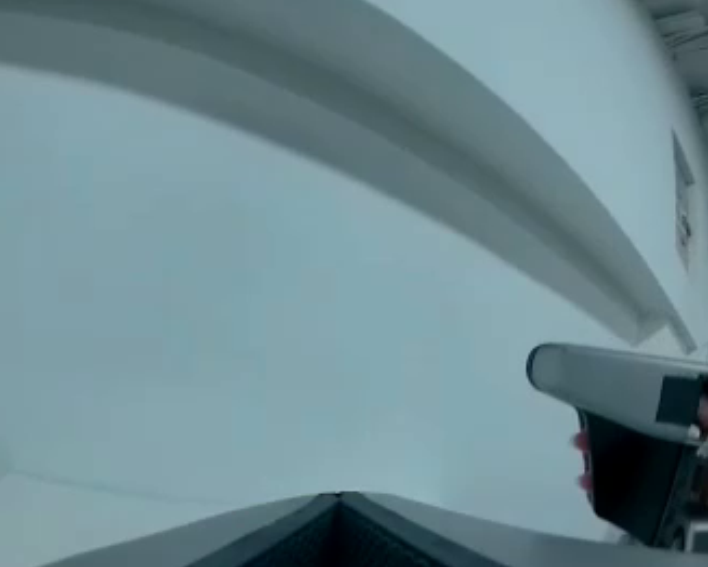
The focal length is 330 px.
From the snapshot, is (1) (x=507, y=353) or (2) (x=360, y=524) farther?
(1) (x=507, y=353)

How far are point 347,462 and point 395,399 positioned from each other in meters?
0.145

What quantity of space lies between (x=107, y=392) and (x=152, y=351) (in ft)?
0.289

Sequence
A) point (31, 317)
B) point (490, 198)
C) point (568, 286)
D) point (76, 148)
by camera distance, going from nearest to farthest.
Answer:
1. point (31, 317)
2. point (76, 148)
3. point (490, 198)
4. point (568, 286)

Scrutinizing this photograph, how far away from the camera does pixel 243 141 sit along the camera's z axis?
1.558 ft

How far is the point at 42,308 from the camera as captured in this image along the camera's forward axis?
0.331 m

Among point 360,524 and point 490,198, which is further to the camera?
point 490,198

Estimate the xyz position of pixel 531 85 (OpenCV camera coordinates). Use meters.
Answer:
(0.326, -0.374, 0.537)

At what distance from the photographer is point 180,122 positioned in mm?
431

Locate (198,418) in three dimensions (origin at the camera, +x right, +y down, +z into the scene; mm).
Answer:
(-228, 193, 417)

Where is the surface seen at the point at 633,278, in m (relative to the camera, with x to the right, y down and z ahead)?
(0.948, -0.050, 0.938)

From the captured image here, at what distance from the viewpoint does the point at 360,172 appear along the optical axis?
0.567 meters

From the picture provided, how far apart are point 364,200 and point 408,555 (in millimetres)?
547

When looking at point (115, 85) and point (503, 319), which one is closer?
point (115, 85)

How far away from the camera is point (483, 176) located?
0.716 meters

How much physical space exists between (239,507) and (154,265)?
1.307ft

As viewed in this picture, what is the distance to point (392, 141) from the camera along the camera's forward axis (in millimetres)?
603

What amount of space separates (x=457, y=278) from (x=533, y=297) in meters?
0.282

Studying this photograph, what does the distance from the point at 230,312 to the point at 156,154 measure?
0.832ft

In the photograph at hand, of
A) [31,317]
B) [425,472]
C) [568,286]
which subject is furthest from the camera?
[568,286]

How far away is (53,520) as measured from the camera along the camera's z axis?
23.6cm

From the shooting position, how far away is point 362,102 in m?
0.575

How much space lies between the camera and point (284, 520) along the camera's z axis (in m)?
0.075
